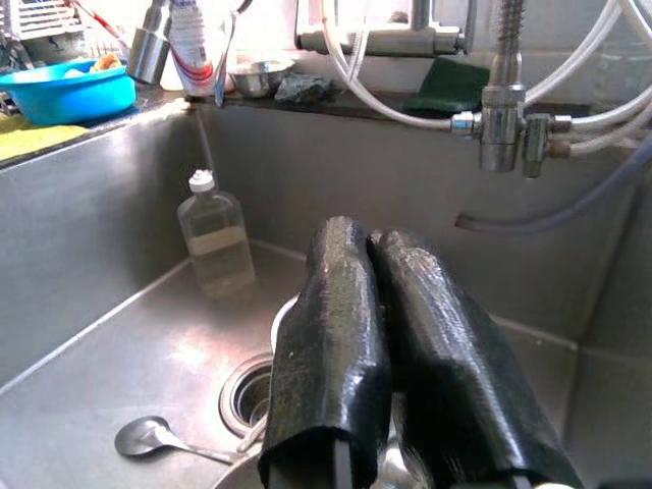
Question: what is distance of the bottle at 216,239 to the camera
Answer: 0.510 metres

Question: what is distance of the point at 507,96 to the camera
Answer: 0.238 metres

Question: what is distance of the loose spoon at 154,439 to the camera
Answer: 0.384 metres

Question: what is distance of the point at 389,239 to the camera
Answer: 0.083 metres

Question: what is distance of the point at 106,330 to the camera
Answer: 0.508 metres

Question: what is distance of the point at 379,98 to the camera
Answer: 0.437 metres

